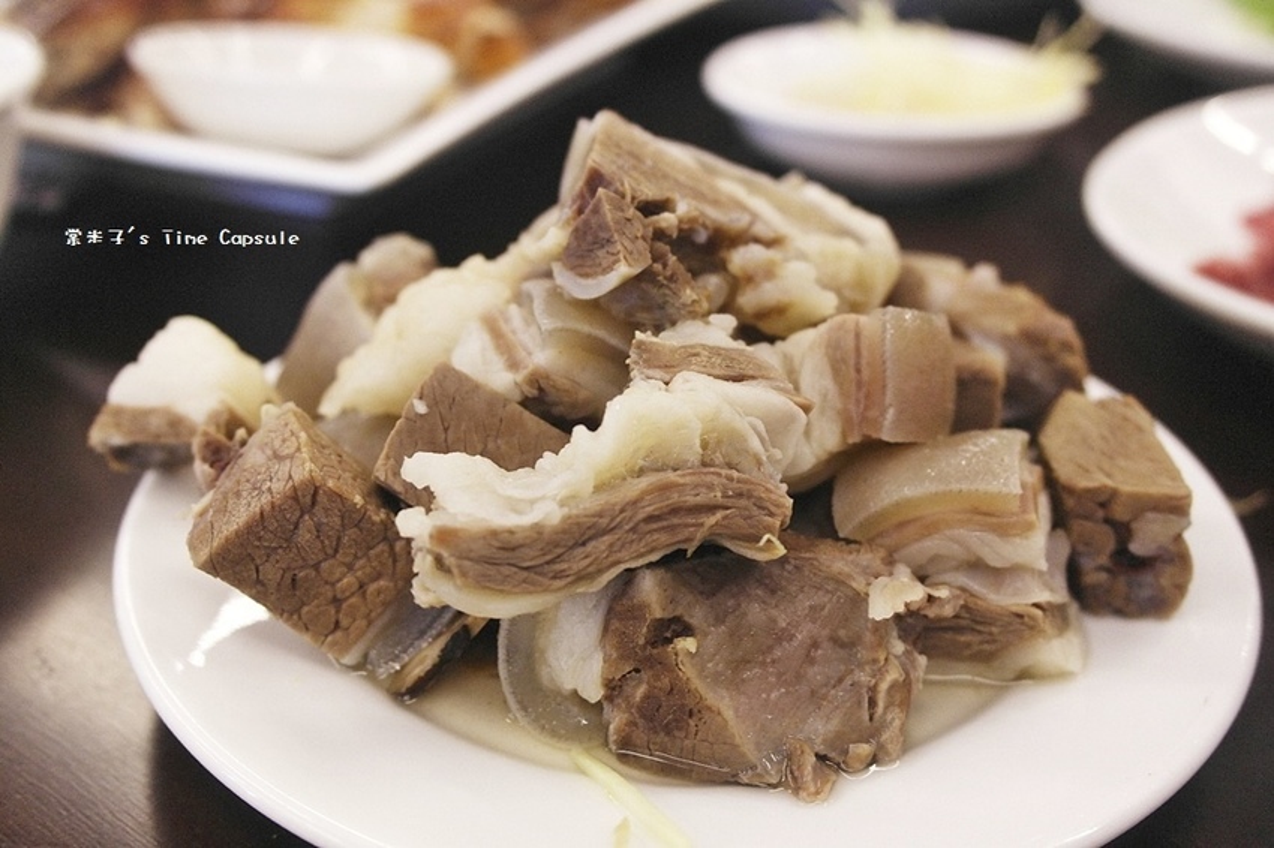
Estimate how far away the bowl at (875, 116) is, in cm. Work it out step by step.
Edge pixels: (701, 82), (1094, 82)
Physical size ≈ 11.3 cm
Size in pixels = 1094 - 701 = 393 px
Focal length ≈ 1520 px
Distance from the camera = focal length × physical size / size in pixels = 1520 × 11.3 / 393 = 43.7 cm
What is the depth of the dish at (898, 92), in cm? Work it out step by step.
Edge pixels: (701, 70), (1077, 120)
Physical size ≈ 10.9 cm
Size in pixels = √((1077 - 701)² + (120 - 70)²) = 379 px
Distance from the camera = focal length × physical size / size in pixels = 1520 × 10.9 / 379 = 43.7 cm
